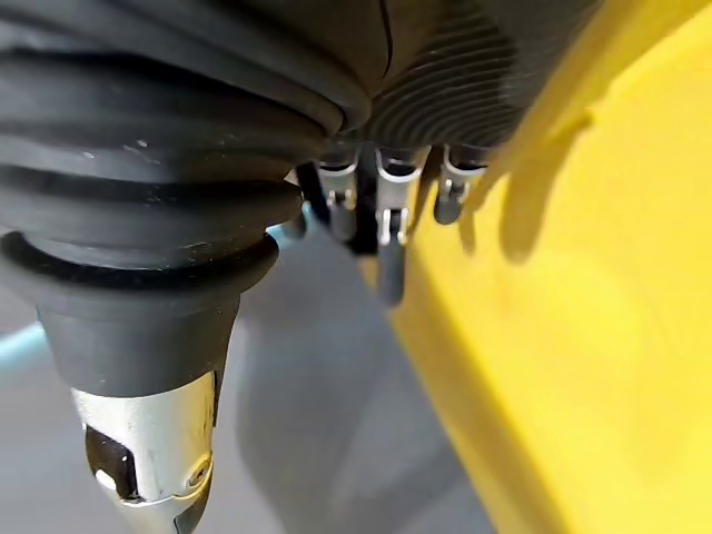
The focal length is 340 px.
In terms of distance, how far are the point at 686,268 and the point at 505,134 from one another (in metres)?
0.059

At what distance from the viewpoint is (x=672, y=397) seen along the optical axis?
0.104m

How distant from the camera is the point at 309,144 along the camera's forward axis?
0.062 meters

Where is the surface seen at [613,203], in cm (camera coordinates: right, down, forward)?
(7.7, -2.2, 9.8)

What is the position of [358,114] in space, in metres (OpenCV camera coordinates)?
(0.002, -0.031, 0.064)

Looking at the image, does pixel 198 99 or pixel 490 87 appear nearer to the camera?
pixel 198 99

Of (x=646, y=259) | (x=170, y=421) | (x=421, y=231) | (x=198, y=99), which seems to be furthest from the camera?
(x=421, y=231)

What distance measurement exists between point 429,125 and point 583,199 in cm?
5.9

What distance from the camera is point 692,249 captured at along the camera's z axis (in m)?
0.085

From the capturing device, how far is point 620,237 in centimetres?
10.0

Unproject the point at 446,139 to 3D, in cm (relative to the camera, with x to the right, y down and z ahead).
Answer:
(2.6, -3.7, 8.9)

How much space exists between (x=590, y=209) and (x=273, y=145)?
0.100 meters

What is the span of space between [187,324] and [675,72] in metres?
0.117

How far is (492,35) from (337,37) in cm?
2.8

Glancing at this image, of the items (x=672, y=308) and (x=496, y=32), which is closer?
(x=496, y=32)

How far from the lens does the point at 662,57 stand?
0.075 metres

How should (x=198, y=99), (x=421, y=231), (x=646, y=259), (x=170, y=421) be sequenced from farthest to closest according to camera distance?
(x=421, y=231), (x=646, y=259), (x=170, y=421), (x=198, y=99)

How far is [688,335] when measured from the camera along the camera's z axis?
0.306ft

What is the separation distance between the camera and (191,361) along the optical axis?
0.066 meters

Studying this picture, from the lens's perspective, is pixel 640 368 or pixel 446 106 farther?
pixel 640 368

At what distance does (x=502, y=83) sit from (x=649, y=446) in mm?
134

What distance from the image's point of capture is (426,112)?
0.256ft

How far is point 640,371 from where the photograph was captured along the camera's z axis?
110 mm
